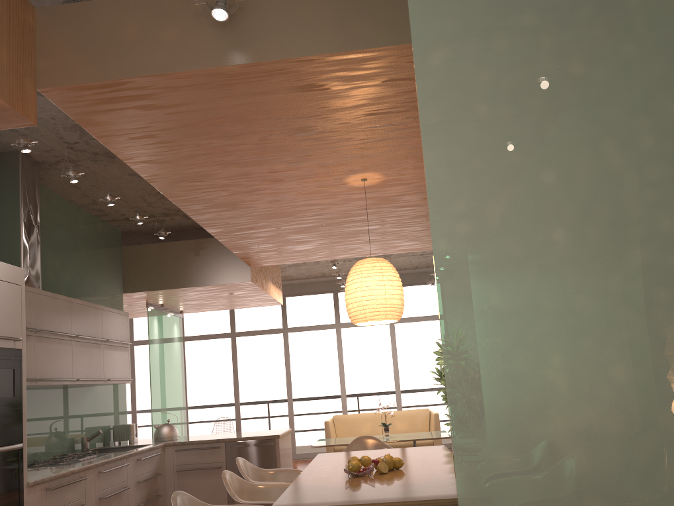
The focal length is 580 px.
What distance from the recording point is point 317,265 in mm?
10125

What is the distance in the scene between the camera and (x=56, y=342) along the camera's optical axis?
4693mm

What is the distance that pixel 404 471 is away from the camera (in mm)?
3425

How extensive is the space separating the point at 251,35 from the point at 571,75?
1672 millimetres

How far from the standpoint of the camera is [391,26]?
2.64m

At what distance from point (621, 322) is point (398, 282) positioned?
8.84 feet

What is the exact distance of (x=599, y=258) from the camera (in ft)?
4.32

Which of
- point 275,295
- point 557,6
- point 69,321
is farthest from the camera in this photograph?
point 275,295

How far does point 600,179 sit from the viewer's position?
4.45 feet

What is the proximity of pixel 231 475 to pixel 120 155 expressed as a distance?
2.12m

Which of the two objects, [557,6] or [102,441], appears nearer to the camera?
[557,6]

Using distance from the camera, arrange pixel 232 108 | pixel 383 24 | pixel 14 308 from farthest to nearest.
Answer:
pixel 14 308
pixel 232 108
pixel 383 24

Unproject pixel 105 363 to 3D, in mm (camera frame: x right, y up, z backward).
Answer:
(-2207, -1047, -5472)

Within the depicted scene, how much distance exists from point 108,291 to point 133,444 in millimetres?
1756

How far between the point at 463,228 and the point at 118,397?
6.05 metres

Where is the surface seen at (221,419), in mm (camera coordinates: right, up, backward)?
(-2207, -3161, -10852)

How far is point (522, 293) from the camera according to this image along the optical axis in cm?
132

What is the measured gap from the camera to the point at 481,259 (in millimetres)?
1339

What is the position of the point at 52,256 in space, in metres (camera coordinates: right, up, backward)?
(-2.68, -0.04, -5.51)

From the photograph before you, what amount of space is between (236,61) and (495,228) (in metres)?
1.73

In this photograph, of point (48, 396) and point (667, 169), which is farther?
point (48, 396)

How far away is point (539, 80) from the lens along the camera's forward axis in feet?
4.66

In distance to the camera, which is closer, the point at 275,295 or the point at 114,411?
the point at 114,411
